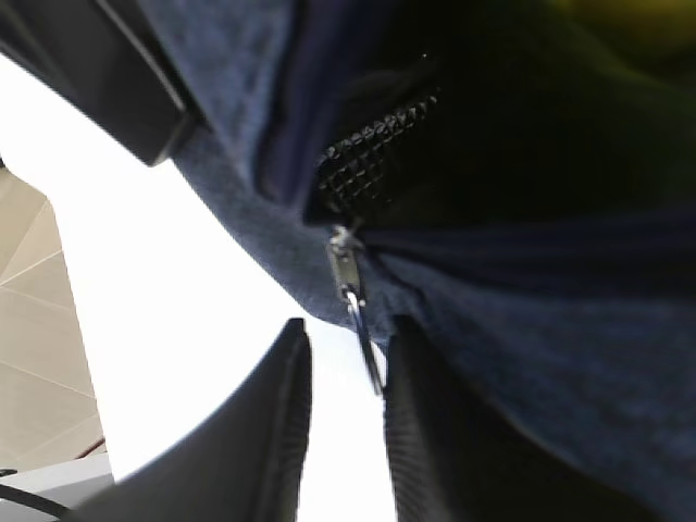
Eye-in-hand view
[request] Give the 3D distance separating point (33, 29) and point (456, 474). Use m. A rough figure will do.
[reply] ~0.08 m
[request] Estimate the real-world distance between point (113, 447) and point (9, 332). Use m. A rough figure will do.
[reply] ~1.23 m
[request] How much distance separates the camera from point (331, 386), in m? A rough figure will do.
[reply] ~0.22 m
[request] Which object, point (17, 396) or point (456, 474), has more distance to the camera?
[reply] Point (17, 396)
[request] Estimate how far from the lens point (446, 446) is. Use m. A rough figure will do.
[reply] ~0.07 m
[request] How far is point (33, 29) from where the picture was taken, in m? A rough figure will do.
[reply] ~0.07 m
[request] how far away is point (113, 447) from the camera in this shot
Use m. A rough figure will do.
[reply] ~0.23 m
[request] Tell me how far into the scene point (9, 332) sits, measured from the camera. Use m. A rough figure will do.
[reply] ~1.25 m
